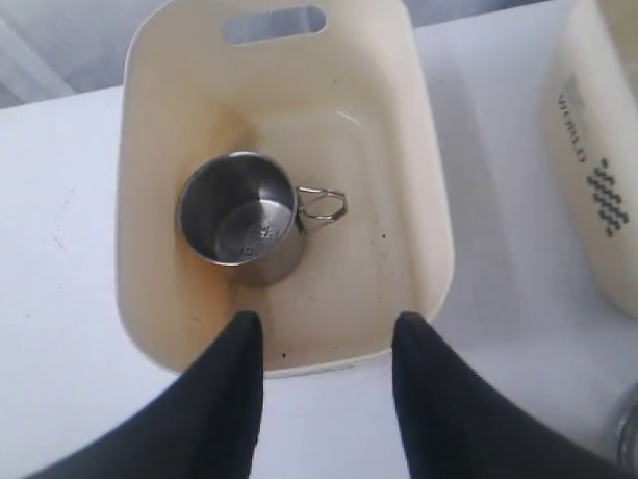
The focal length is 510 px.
Question: Next: depth of the spot at 597,424 minus depth of the spot at 435,173. Measure in m. Leave out the unit.
Answer: 0.083

Question: Which of these two is further from the camera: the spot at 550,80, the spot at 42,244?
Answer: spot at 42,244

Question: Which is at less depth: the spot at 290,75 or the spot at 365,14?
Answer: spot at 365,14

Question: How much distance lies between the spot at 597,424 and the spot at 337,56, point to point? Measure in m. Leave out the unit.
Answer: 0.321

Question: Estimate how far from the lens the spot at 337,56 is. Measure in m. Leave out the unit.
Answer: 0.390

Question: Compute the norm of the vector from the spot at 435,173 to the spot at 42,244. Measure in m. Leave out the unit.
Answer: 0.350

